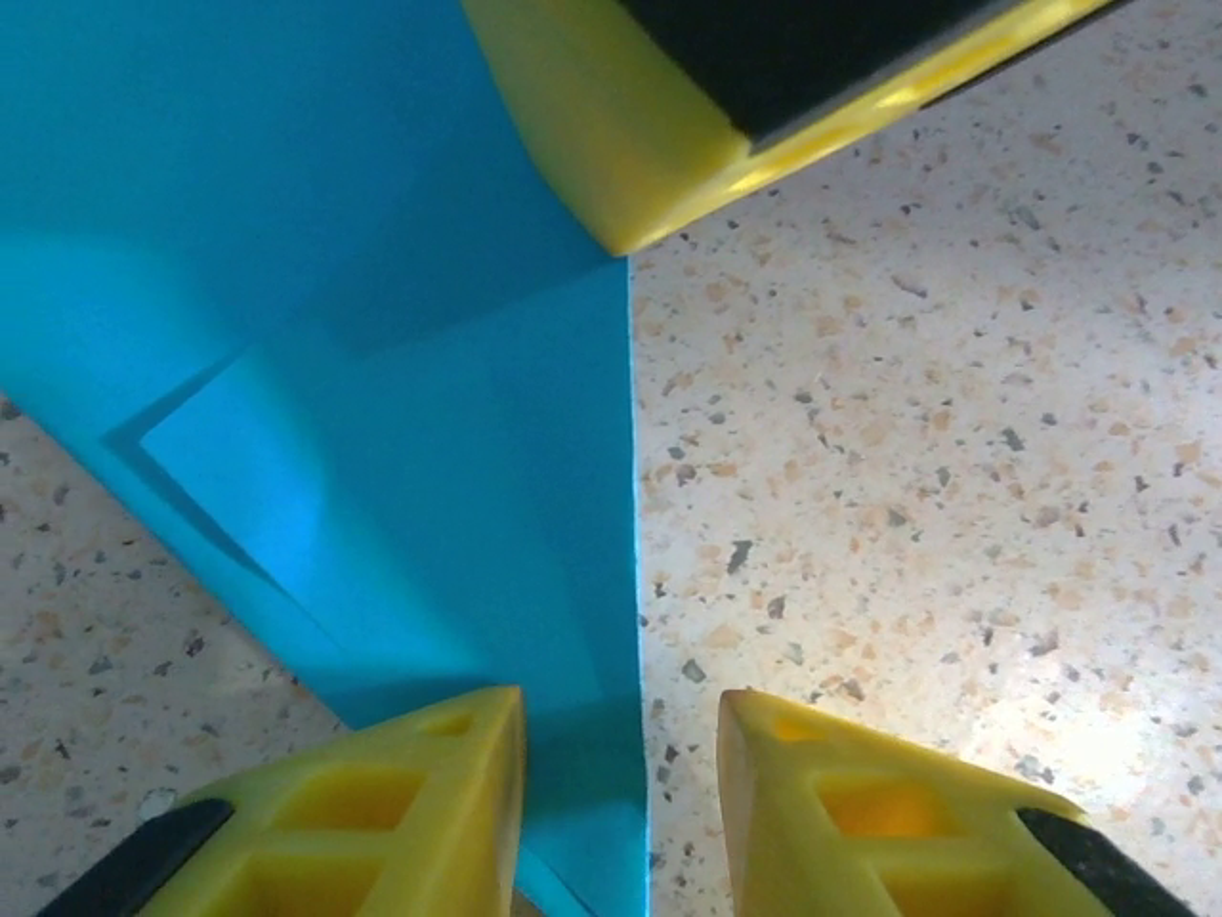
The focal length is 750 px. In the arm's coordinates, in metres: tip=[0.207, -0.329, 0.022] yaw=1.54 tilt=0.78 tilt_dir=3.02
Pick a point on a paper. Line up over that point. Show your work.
Paper: at (442, 480)
Where the gripper would land: (616, 727)
Error right in the picture ≈ -0.025 m
Error up in the picture ≈ 0.033 m
Picture right, in the arm's axes = (cos(yaw), sin(yaw)) = (cos(1.54), sin(1.54)) = (0.031, 1.000)
Picture up, in the arm's axes = (-sin(yaw), cos(yaw)) = (-1.000, 0.031)
Move = error right * picture right + error up * picture up = -0.025 * (0.031, 1.000) + 0.033 * (-1.000, 0.031) = (-0.034, -0.024) m
Target = tip + move = (0.207, -0.329) + (-0.034, -0.024) = (0.173, -0.353) m
Distance to move = sqrt((-0.034)^2 + (-0.024)^2) = 0.042 m
Already lined up (within 0.02 m)? 0.042 >= 0.02, so no
